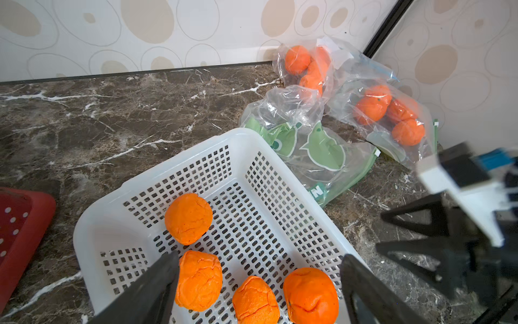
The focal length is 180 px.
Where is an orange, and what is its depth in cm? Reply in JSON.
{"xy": [310, 292], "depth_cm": 24.7}
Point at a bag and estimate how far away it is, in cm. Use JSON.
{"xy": [328, 163], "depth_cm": 34.3}
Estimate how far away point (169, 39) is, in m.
0.460
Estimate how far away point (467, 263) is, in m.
0.181
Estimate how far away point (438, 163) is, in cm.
18.5
